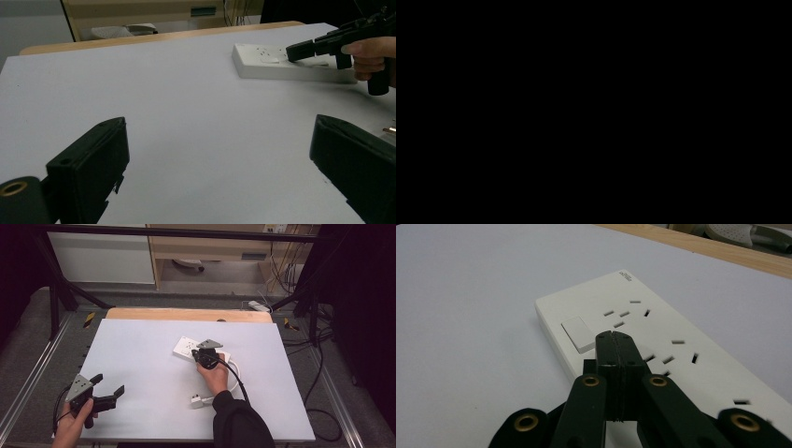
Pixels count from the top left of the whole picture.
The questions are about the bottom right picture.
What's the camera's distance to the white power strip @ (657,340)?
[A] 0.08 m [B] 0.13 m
B
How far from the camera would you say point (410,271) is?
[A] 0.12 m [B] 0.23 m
B
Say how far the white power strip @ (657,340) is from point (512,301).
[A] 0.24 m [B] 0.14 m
B
